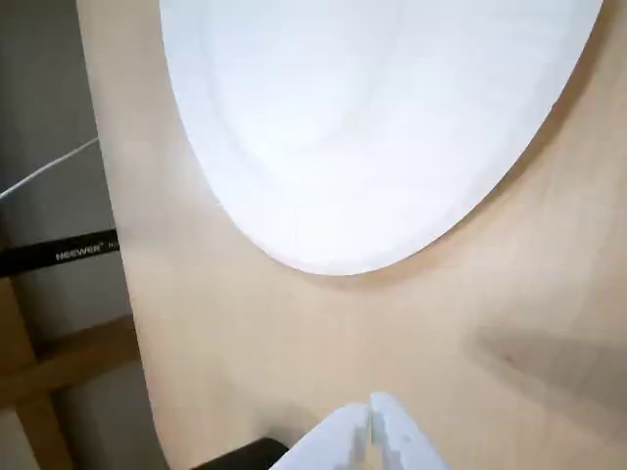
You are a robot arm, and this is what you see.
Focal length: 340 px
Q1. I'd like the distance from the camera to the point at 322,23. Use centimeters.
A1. Maybe 11.7 cm.

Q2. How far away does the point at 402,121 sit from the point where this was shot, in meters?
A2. The point at 402,121 sits about 0.104 m away.

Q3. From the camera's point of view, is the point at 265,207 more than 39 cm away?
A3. No

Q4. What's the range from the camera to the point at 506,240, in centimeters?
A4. About 9.6 cm.

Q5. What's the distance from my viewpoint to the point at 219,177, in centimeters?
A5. Approximately 18.1 cm.

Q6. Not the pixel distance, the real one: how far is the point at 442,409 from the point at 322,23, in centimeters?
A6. Looks like 14.5 cm.

